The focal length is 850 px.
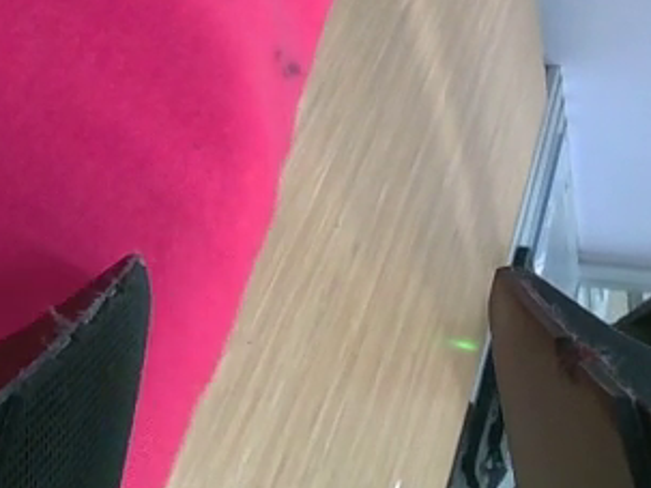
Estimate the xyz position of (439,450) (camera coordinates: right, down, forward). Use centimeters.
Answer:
(7.1, 12.7, 53.7)

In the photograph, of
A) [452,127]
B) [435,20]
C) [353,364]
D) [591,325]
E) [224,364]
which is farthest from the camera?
[452,127]

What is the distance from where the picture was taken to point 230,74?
178 millimetres

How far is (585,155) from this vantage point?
87.9 centimetres

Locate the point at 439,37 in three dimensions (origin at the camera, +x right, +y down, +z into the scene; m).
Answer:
(0.064, -0.116, 0.465)

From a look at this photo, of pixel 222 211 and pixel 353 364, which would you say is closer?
pixel 222 211

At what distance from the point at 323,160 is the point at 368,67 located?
6.2 cm

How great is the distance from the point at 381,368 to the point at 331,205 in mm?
111

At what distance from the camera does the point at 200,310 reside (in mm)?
185

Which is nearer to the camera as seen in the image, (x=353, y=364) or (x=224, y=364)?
(x=224, y=364)

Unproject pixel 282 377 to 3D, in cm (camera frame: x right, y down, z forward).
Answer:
(-1.6, 5.0, 32.8)

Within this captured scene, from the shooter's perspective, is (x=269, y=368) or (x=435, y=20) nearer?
(x=269, y=368)

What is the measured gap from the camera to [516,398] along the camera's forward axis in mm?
127

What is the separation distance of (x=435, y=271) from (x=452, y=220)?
41mm

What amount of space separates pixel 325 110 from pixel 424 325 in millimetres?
187

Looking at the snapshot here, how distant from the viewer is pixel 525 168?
2.295ft

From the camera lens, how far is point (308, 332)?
0.345 m

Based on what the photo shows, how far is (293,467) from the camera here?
0.345m

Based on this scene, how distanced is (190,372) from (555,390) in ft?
0.333

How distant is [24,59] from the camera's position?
141 millimetres

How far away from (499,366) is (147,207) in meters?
0.074

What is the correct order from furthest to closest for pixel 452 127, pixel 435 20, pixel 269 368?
1. pixel 452 127
2. pixel 435 20
3. pixel 269 368

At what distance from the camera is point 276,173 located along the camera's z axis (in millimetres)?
211
